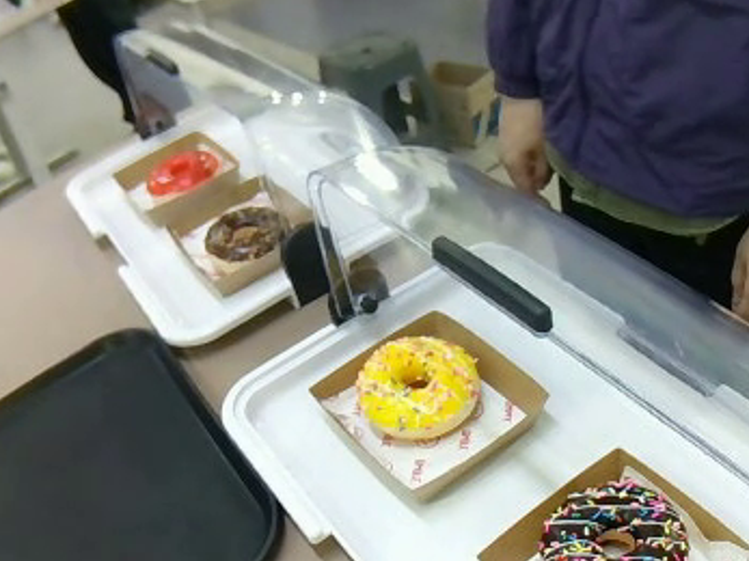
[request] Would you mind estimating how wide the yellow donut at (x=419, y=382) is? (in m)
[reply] 0.087 meters
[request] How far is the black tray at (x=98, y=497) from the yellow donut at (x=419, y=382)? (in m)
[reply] 0.278 meters
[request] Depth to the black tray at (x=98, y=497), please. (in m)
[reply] 0.593 meters
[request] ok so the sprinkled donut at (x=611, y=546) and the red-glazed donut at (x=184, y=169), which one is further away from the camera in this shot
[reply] the red-glazed donut
